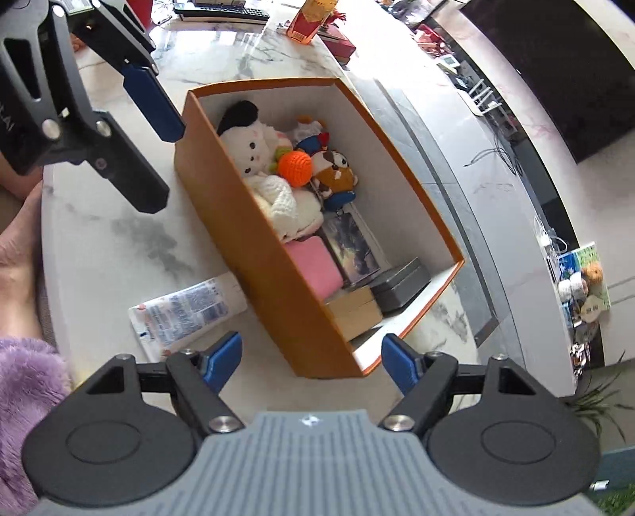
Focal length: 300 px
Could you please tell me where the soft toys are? Inside the open orange-brown box
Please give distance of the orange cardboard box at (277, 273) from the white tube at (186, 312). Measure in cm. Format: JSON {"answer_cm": 10.3}
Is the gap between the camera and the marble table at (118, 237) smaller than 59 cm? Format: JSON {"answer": true}
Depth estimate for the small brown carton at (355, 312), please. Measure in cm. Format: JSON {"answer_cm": 31.2}
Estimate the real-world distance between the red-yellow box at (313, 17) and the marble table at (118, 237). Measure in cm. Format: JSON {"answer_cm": 59.7}
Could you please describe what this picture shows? An open orange-brown box holding soft toys and small boxes sits on a marble-patterned surface, with black and blue gripper parts in the foreground and a person's hand at the left.
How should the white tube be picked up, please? Gently, without squeezing it hard
